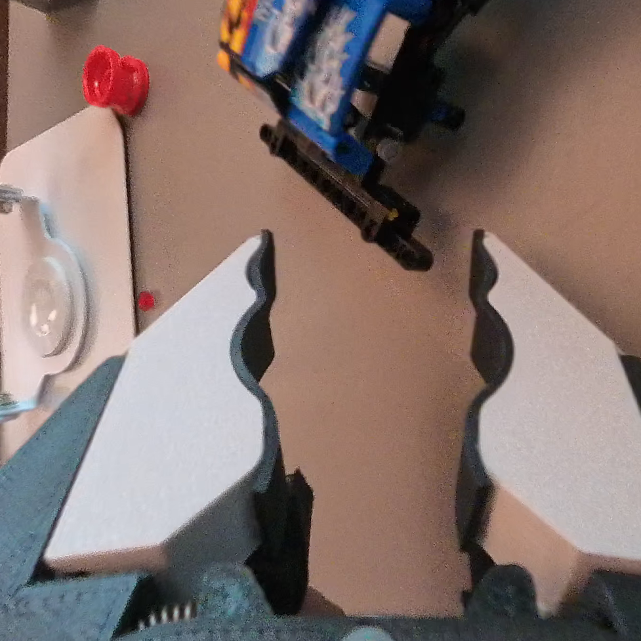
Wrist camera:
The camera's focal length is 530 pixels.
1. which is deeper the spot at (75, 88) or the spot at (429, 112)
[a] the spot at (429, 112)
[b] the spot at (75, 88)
[b] the spot at (75, 88)
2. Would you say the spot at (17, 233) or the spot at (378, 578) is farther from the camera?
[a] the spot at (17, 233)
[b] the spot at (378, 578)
[a] the spot at (17, 233)
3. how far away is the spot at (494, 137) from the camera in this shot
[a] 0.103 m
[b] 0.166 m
[b] 0.166 m
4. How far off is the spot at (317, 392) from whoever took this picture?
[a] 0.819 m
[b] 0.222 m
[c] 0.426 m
[b] 0.222 m
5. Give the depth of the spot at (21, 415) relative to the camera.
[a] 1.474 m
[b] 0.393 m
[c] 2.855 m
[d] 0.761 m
[b] 0.393 m
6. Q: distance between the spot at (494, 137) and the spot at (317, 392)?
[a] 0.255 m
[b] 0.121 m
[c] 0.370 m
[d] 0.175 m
[b] 0.121 m
